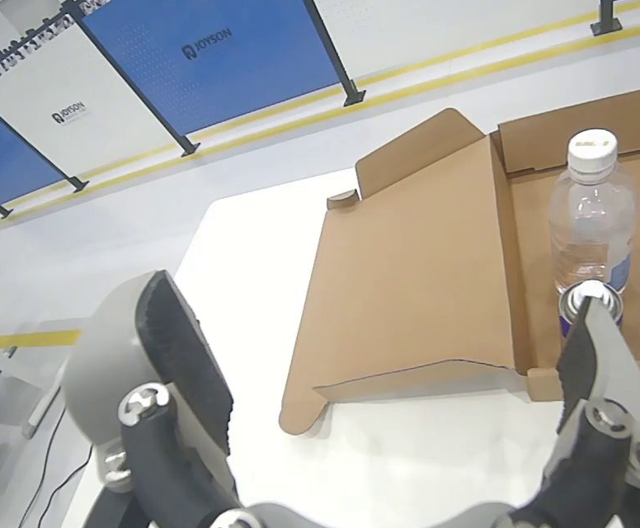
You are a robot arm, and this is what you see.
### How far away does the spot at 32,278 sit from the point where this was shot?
3.26 m.

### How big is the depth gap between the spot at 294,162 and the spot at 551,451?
2.15 m.

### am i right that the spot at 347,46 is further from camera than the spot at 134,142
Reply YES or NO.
NO.

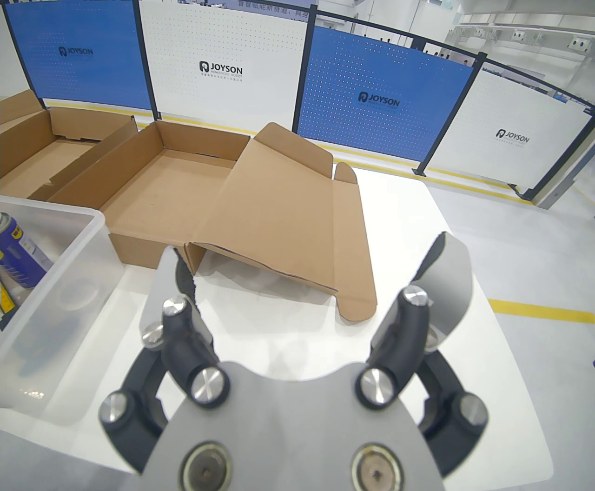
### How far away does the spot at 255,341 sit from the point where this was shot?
0.26 m.

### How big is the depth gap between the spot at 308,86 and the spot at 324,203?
1.62 m.

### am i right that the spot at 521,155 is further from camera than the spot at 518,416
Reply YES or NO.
YES.

